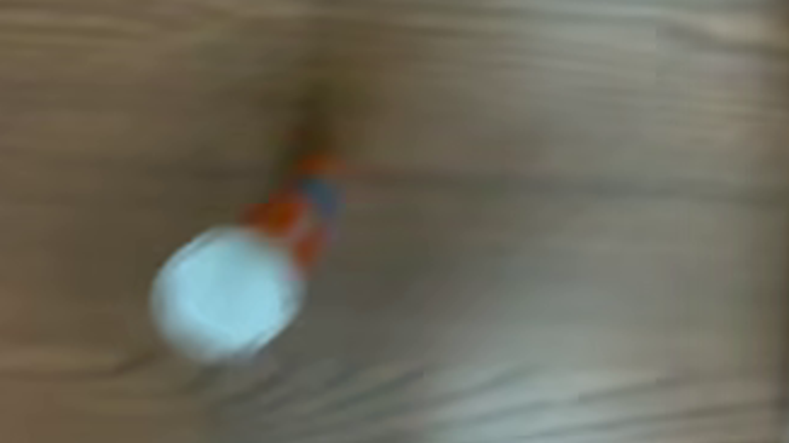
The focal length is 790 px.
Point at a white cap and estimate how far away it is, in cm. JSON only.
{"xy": [228, 279], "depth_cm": 21.1}
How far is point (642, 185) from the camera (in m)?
0.345
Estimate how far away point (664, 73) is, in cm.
33.1
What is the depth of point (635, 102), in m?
0.334
